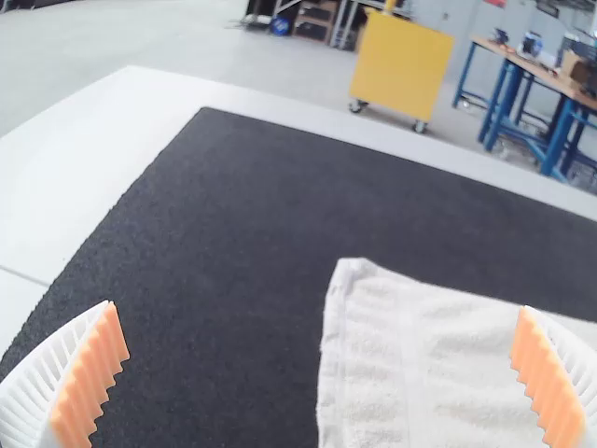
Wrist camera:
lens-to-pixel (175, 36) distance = 494.0 cm.
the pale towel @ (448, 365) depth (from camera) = 42.6 cm.
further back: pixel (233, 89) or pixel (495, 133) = Pixel (495, 133).
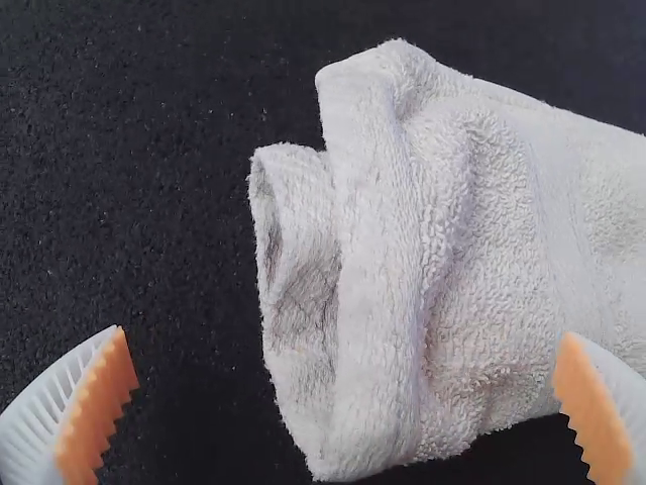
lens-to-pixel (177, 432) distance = 12.5 cm.
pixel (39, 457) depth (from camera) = 7.4 cm.
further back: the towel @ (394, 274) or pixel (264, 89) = Pixel (264, 89).
